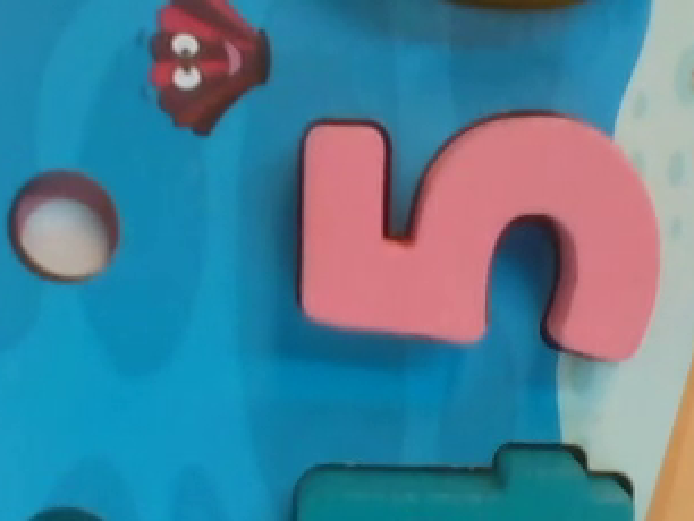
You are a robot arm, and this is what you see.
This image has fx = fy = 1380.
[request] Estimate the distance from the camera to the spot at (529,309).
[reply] around 15.4 centimetres
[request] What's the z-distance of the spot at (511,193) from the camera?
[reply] around 14.5 centimetres
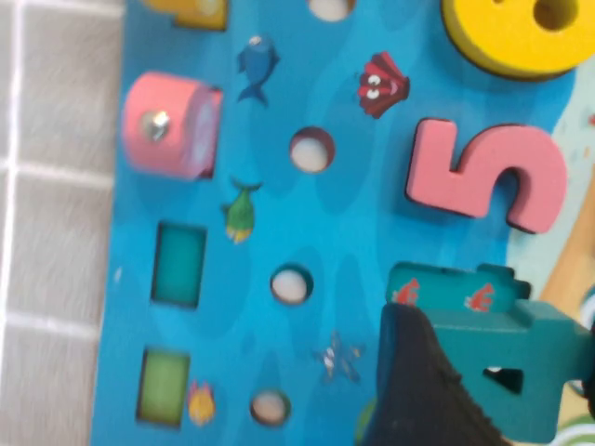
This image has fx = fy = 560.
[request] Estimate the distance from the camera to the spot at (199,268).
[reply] around 16.2 centimetres
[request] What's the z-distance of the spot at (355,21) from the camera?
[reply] around 14.3 centimetres
